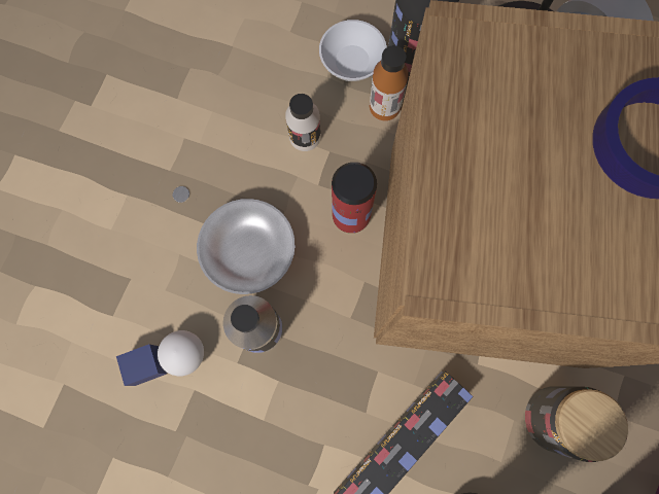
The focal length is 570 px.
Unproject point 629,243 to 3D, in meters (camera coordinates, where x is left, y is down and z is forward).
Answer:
(-0.238, -0.003, 0.447)

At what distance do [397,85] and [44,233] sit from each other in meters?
0.52

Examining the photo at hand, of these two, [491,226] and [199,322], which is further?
[199,322]

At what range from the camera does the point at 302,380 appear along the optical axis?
2.402 ft

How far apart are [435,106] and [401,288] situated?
15.9 cm

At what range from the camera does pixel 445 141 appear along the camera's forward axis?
469mm

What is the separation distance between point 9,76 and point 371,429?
2.389 ft

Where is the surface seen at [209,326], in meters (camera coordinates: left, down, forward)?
(0.159, 0.106, 0.750)

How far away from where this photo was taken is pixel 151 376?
0.70 metres

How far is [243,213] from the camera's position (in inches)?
30.35

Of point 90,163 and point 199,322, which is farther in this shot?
point 90,163

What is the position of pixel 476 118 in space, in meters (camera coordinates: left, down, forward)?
(-0.123, -0.108, 0.474)

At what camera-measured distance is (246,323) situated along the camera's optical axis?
24.36 inches

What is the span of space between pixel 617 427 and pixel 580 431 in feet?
0.13

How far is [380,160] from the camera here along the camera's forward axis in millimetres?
803

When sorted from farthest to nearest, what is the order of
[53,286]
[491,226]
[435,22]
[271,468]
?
[53,286]
[271,468]
[435,22]
[491,226]

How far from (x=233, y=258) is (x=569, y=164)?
0.46m

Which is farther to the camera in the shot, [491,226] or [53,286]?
[53,286]

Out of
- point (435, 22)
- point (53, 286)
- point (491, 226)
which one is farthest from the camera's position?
point (53, 286)

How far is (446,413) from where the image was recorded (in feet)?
2.24

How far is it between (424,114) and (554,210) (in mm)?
132

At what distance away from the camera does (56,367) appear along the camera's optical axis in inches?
29.10

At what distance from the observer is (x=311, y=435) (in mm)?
716
